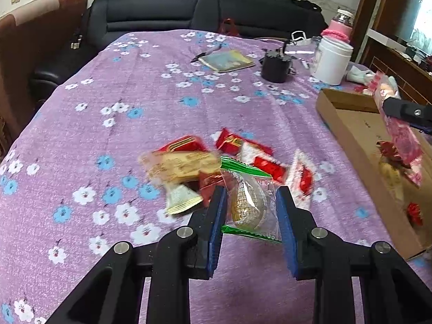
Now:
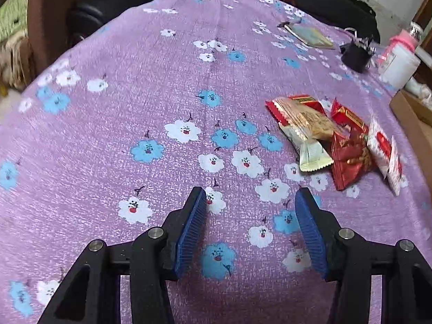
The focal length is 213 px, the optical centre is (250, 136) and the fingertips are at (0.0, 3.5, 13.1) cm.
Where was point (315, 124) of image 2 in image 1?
[173, 170]
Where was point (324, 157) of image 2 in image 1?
[191, 197]
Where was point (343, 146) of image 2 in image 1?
[209, 184]
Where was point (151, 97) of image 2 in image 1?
[65, 172]
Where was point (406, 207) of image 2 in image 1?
[326, 223]
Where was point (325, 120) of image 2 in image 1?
[200, 159]
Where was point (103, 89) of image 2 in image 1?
[36, 171]
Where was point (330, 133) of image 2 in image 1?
[194, 174]
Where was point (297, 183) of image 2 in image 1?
[169, 225]
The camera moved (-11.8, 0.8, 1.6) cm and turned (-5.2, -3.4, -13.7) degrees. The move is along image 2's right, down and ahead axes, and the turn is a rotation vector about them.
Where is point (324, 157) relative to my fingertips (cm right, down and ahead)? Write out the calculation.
In image 1: (191, 197)
Lens distortion: small
Without the rotation = (191, 197) rotated by (5.2, 3.4, 13.7) degrees = (195, 162)
Parallax in x = 195 - 324 = -129 px
Pixels from centre = 195 - 250 = -55 px
Depth = (focal length × move right - pixels from centre × move ahead) / parallax = (213 × (-11.8) - (-55) × 1.6) / (-129) = (-2513.4 - (-88)) / (-129) = -2425.4 / (-129) = 18.8 cm
Right of the camera ≈ 6.8 cm
Down from the camera ≈ 1.9 cm
From the fingertips = (right, down, depth) - fingertips = (6.8, 1.9, 18.8) - (0.0, 3.5, 13.1) = (6.8, -1.6, 5.7) cm
Between the fingers? no
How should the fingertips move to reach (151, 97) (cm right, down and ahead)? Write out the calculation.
In image 1: (65, 172)
Lens distortion: too large to triangulate
Estimated depth ≈ 17.1 cm
Right of the camera ≈ -8.7 cm
Down from the camera ≈ -3.4 cm
From the fingertips = (right, down, depth) - fingertips = (-8.7, -3.4, 17.1) - (0.0, 3.5, 13.1) = (-8.7, -6.9, 4.0) cm
Between the fingers? no
